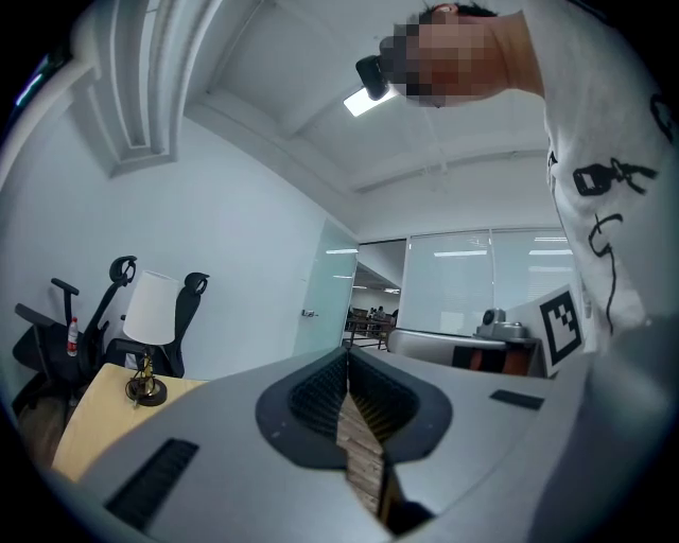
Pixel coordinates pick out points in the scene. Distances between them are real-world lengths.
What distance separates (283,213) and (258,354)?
158.0cm

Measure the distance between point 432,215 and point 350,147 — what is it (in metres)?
1.55

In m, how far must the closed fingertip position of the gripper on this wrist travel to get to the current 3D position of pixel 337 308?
2.29

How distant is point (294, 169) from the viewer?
6.104ft

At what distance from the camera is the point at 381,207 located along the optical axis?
2575mm

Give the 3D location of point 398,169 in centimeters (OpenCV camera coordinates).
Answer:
(82.7, -148.6, 204.8)

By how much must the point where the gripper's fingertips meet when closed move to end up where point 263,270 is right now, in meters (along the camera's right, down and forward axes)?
(-0.814, -0.044, 1.436)

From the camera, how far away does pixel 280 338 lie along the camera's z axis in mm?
1671

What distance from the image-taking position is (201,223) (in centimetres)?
108.6

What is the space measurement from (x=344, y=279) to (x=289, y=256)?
3.210 ft

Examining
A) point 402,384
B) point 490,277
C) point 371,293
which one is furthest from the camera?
point 371,293

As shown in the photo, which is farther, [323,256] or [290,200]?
[323,256]

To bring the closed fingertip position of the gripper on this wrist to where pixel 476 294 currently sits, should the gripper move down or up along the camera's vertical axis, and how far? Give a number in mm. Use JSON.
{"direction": "down", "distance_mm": 206}

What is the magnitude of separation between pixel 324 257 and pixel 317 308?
0.69 m

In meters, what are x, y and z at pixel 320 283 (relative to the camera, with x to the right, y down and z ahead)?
(-0.282, 0.183, 2.113)

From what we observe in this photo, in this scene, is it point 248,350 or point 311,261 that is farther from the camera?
point 311,261

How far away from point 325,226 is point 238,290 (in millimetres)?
1363

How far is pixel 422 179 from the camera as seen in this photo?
2196 mm

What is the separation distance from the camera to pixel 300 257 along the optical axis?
1.89 meters

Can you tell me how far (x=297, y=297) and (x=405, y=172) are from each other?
232.4cm

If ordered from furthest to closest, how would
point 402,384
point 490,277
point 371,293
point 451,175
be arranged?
1. point 371,293
2. point 451,175
3. point 490,277
4. point 402,384

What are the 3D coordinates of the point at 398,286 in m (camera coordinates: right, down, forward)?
(1.323, 0.396, 3.621)

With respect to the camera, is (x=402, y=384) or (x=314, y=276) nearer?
(x=402, y=384)

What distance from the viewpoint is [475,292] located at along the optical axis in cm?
141.3

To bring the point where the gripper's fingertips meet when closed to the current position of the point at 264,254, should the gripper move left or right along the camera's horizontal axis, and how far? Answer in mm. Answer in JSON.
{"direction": "left", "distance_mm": 808}

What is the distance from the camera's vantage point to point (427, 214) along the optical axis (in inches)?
80.82

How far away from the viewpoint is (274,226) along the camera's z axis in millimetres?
1623
